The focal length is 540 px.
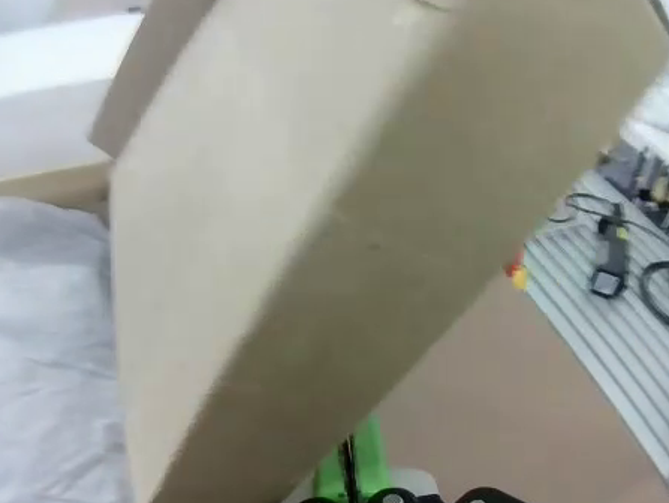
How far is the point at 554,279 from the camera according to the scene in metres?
0.713

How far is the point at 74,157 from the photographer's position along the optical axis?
51.0 cm

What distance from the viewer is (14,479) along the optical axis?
210 mm

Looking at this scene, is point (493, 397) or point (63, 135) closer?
point (493, 397)

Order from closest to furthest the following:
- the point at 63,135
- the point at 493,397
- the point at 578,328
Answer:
the point at 493,397 < the point at 63,135 < the point at 578,328

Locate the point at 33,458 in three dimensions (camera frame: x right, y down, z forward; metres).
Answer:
(-0.148, 0.100, 0.223)

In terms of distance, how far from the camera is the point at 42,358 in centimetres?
27.8

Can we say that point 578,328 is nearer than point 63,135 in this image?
No

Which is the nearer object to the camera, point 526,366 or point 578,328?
point 526,366

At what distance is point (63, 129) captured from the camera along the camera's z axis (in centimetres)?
48.9

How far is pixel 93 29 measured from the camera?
2.139ft

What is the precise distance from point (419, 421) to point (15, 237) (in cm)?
30.7

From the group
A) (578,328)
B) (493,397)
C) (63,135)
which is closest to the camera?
(493,397)

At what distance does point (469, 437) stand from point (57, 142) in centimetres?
47.0

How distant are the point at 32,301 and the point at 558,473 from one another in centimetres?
37.7

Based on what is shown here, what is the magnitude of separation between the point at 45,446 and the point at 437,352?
0.297m

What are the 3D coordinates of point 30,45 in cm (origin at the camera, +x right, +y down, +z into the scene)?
(-40.4, -28.5, 61.5)

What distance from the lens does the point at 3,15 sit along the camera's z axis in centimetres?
262.6

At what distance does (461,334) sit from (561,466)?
0.139 m

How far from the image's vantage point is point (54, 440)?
237mm

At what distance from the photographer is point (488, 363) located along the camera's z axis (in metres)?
0.418

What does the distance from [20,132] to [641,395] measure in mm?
739

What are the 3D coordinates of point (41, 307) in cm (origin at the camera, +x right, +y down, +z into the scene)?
(-18.7, 3.3, 30.9)
